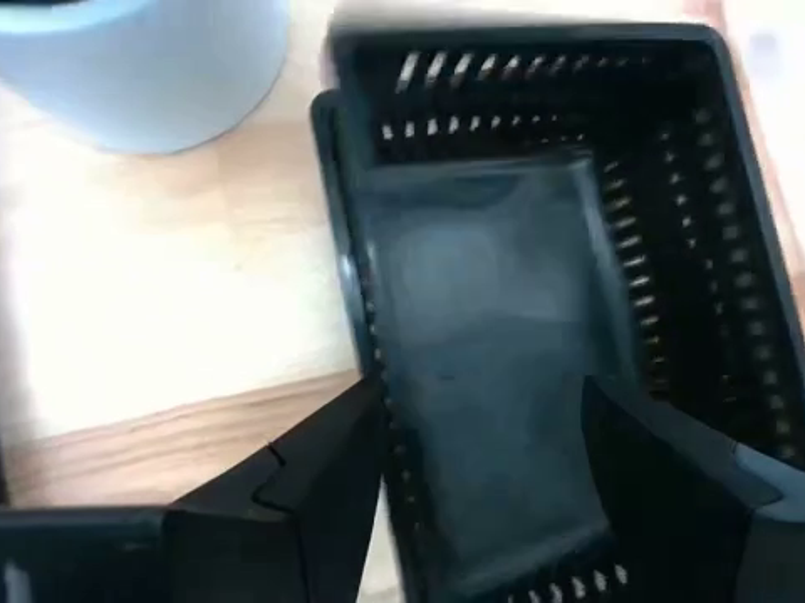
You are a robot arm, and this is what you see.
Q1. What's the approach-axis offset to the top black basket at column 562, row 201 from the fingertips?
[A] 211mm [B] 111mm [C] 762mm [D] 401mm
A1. B

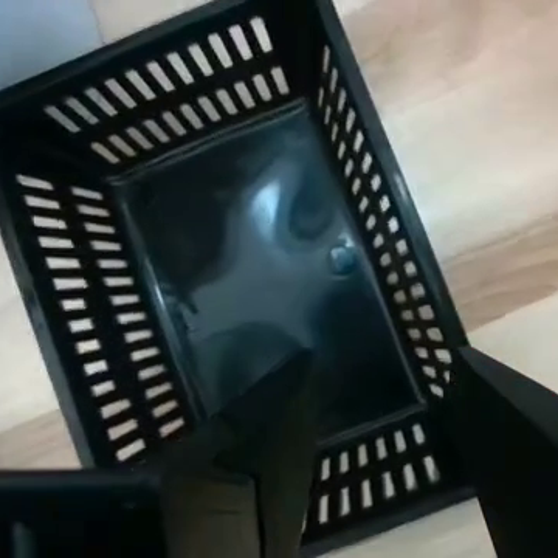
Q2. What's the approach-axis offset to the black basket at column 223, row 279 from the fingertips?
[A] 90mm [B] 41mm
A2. A

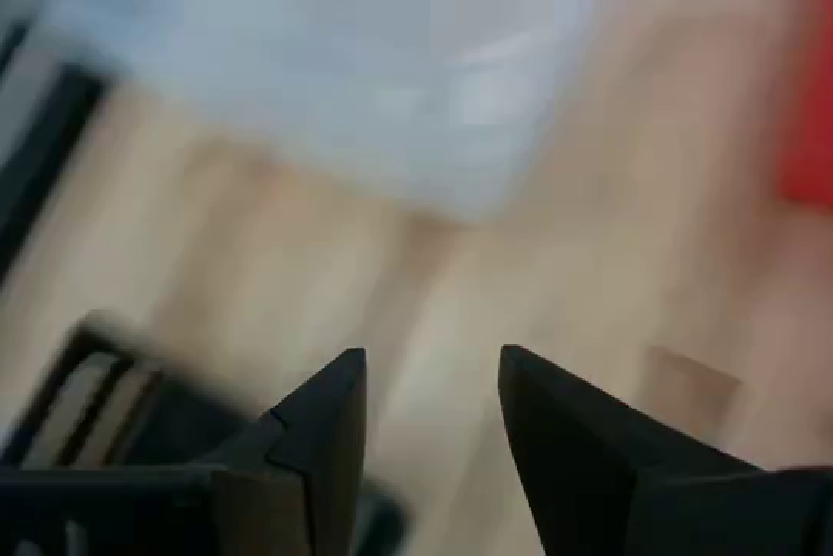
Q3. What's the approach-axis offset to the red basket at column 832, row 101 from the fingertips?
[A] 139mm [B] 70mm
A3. A

